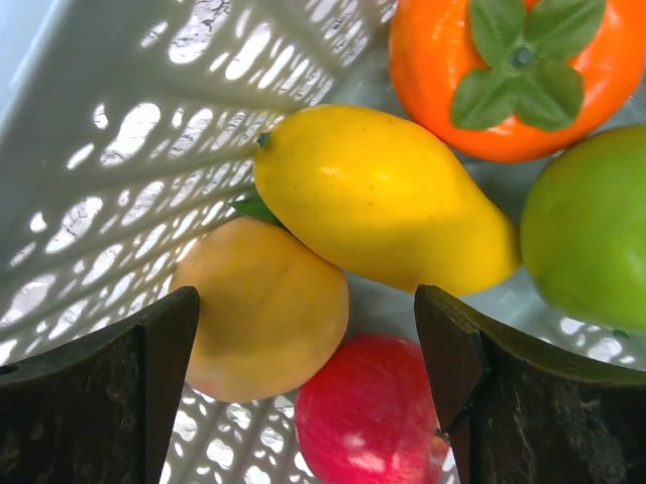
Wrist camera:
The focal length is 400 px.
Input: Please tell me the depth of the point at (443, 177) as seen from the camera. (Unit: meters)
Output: 0.143 m.
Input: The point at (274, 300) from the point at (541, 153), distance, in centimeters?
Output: 11.5 cm.
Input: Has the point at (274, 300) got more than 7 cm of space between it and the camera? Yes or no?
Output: Yes.
